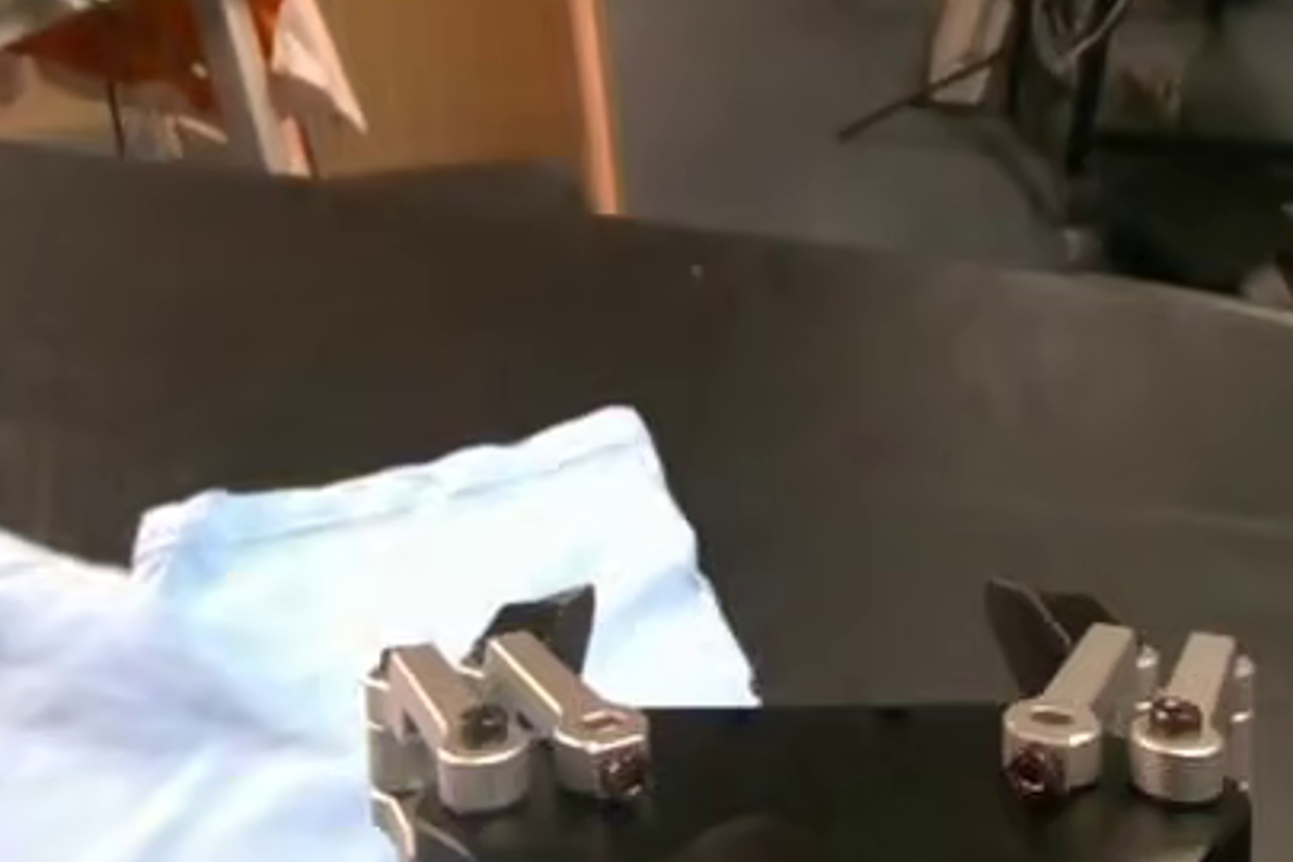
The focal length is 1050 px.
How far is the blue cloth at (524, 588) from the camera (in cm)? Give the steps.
Physical size ~ 13.7 cm
Edge pixels: (223, 651), (695, 553)
Size in pixels = sqrt((695 - 223)**2 + (651 - 553)**2) = 482 px
Distance from the camera = focal length * physical size / size in pixels = 1050 * 13.7 / 482 = 29.8 cm
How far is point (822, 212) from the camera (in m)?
2.099
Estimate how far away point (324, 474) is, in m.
0.359
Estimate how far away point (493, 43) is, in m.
1.888
